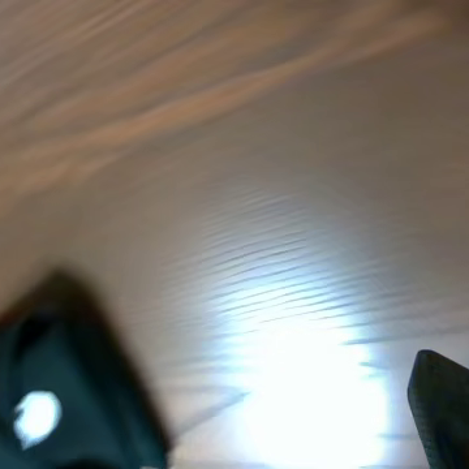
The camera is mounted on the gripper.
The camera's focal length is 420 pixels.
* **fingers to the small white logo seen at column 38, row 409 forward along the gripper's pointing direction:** 0.166 m.
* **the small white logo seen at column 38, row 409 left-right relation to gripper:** Left.
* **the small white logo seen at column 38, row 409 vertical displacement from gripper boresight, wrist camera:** Down by 0.188 m.
